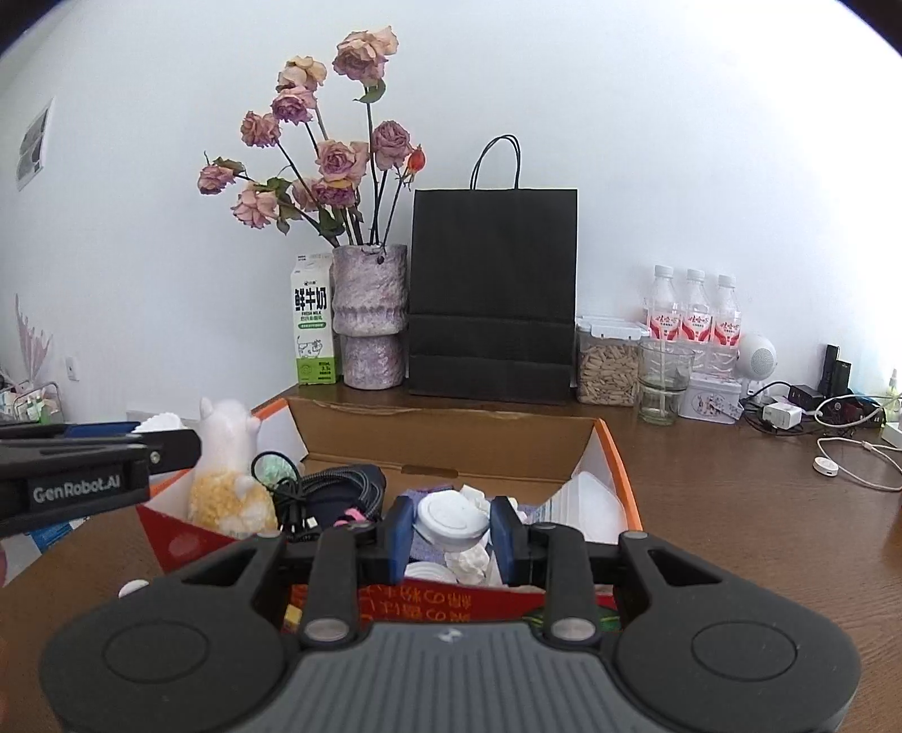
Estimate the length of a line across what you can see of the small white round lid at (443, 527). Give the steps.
Actual size ≈ 2.0 cm
Edges: (431, 544), (467, 498)
Size in pixels = √((467 − 431)² + (544 − 498)²) = 58 px
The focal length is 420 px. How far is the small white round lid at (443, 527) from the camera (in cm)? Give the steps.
Distance from the camera = focal length × actual size ÷ size in pixels = 420 × 2.0 ÷ 58 = 14.5 cm
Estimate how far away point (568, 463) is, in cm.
39.7
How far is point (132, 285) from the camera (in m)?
0.88
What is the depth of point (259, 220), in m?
0.54
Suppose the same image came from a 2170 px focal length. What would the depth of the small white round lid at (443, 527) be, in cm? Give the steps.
Distance from the camera = focal length × actual size ÷ size in pixels = 2170 × 2.0 ÷ 58 = 74.8 cm
